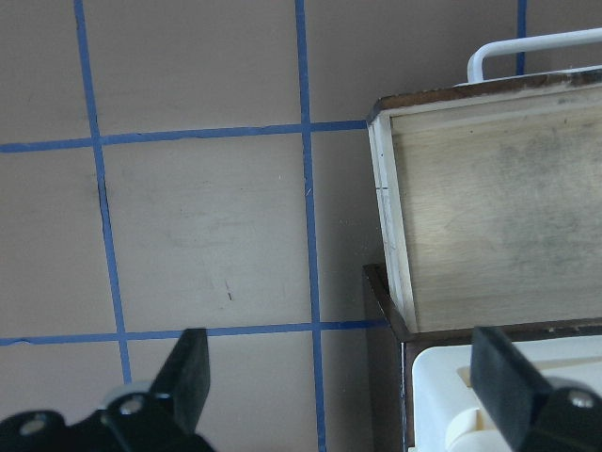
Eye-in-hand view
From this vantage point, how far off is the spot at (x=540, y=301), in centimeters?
39.0

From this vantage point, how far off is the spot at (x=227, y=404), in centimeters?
54.9

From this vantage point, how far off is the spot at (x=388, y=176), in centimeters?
34.6

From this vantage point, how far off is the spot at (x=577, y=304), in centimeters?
39.0

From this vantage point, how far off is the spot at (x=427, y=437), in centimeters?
28.2

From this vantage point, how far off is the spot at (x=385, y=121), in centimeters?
33.3

